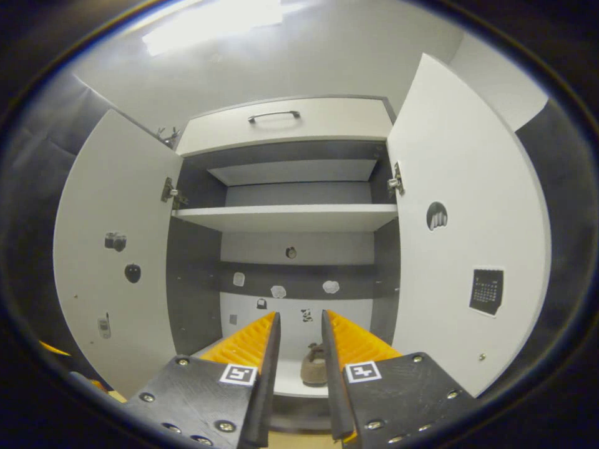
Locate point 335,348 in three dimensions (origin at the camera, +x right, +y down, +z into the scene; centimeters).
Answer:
(2.0, 7.6, 8.9)

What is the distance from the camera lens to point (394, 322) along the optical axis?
331 mm

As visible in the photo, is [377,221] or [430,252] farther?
[377,221]

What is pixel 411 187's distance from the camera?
0.880 feet

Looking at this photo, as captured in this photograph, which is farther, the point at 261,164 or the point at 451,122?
the point at 261,164

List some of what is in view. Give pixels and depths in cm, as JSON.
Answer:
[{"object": "handled drawer", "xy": [279, 125], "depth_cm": 39.1}, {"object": "shelved shoe", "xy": [314, 367], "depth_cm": 32.6}]

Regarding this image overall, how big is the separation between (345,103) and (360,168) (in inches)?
7.83

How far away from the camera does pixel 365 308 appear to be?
0.526 meters

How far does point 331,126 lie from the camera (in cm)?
37.4

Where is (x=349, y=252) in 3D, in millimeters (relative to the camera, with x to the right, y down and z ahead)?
(148, 92, 575)

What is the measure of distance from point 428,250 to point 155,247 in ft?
1.551

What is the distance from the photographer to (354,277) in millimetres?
553

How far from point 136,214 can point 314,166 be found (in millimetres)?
429

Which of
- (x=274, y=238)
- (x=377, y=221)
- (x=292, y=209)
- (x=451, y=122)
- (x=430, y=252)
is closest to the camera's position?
(x=451, y=122)

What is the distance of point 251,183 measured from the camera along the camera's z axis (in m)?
0.628

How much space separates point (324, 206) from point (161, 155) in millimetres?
364

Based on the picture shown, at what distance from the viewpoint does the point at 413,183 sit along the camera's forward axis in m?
0.258

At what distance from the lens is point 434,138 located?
18.2cm
